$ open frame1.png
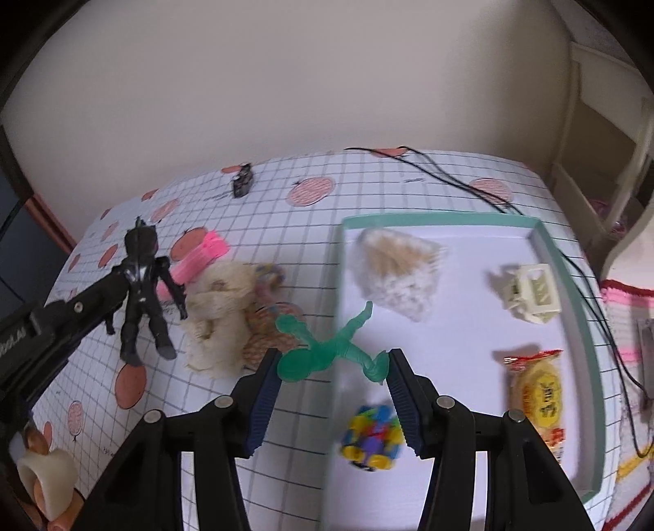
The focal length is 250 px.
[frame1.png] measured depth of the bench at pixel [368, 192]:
31.4 cm.
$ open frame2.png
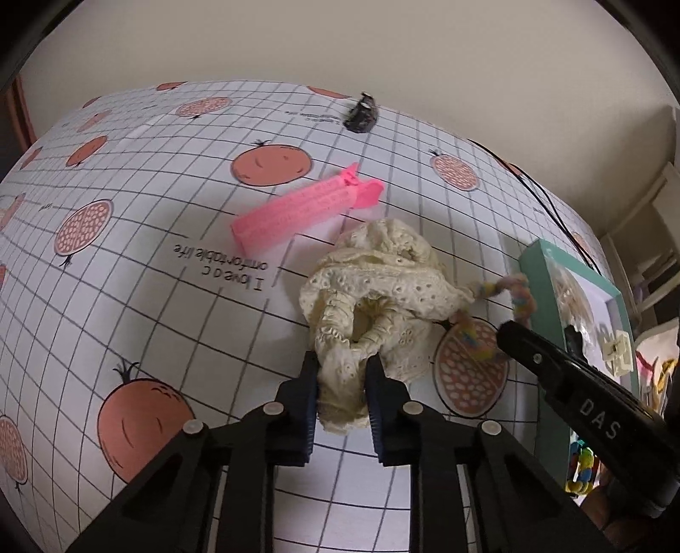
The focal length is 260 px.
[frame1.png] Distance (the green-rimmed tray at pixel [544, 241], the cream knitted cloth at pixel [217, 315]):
34.0 cm.
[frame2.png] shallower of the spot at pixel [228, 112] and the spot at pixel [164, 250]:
The spot at pixel [164, 250].
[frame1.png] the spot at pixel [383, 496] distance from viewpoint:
13.2 cm.
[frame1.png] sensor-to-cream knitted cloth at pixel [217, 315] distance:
19.5 cm.
